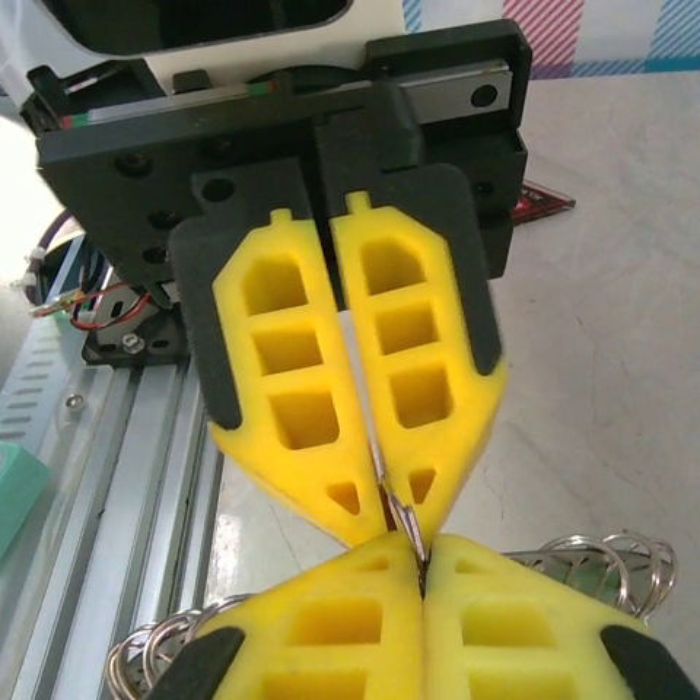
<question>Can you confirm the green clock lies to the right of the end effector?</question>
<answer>no</answer>
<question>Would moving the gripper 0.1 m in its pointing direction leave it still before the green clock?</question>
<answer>yes</answer>
